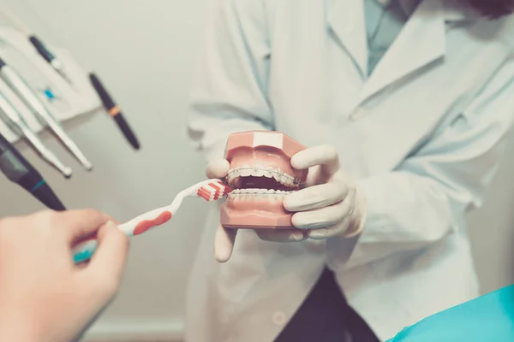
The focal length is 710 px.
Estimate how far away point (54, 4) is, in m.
0.766
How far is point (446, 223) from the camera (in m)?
0.674
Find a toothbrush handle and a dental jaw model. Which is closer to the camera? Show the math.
Toothbrush handle: at (127, 229), depth ≈ 49.1 cm
Dental jaw model: at (260, 179), depth ≈ 55.6 cm
Depths: 49.1 < 55.6
Answer: toothbrush handle
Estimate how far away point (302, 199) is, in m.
0.534
